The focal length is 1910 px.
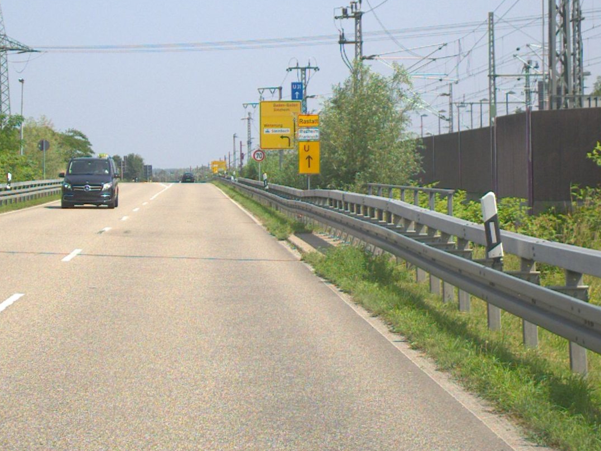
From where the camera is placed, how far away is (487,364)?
14.3 m

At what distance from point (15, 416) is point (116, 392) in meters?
1.40

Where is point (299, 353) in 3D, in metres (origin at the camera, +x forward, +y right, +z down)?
(16.03, -0.01, 1.07)

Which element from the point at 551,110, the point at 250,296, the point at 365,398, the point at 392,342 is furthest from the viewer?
the point at 551,110

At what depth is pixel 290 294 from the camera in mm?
23660

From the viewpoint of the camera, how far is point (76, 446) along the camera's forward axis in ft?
34.7

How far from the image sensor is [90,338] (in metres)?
17.2

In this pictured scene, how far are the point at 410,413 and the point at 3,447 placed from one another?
2.89 meters

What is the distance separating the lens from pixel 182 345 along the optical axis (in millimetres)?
16625

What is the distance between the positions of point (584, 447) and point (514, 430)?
1.24 meters

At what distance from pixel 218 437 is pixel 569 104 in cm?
4008

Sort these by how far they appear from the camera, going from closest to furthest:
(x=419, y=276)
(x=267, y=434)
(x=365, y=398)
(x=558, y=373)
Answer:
1. (x=267, y=434)
2. (x=365, y=398)
3. (x=558, y=373)
4. (x=419, y=276)

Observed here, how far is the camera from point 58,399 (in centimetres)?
1267

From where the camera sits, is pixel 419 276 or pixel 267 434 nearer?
pixel 267 434

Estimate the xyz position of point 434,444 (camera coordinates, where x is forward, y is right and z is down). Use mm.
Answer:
(10771, 751, 1218)

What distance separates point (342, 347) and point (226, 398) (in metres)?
3.78

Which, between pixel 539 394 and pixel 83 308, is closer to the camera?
pixel 539 394

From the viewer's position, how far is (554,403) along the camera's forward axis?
38.8ft

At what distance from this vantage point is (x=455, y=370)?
47.8 ft

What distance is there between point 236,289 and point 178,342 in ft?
24.3

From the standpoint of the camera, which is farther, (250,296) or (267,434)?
(250,296)

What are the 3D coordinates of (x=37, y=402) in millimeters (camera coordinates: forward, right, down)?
(12553, -1730, 1156)

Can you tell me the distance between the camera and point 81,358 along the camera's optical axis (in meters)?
15.4
